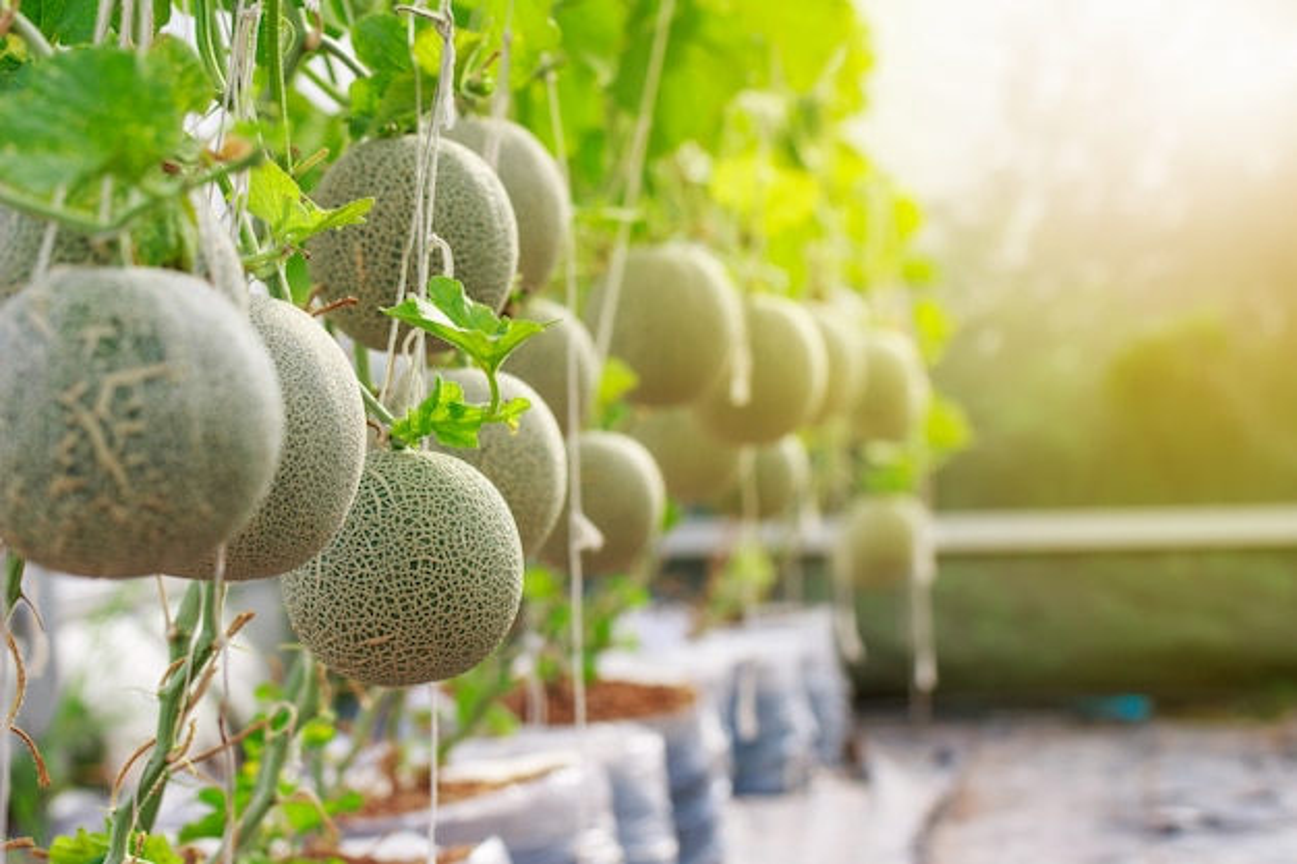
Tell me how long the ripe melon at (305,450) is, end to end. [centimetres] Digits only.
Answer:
14
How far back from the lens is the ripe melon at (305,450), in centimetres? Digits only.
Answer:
135
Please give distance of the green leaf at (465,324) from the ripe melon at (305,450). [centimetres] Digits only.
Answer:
16
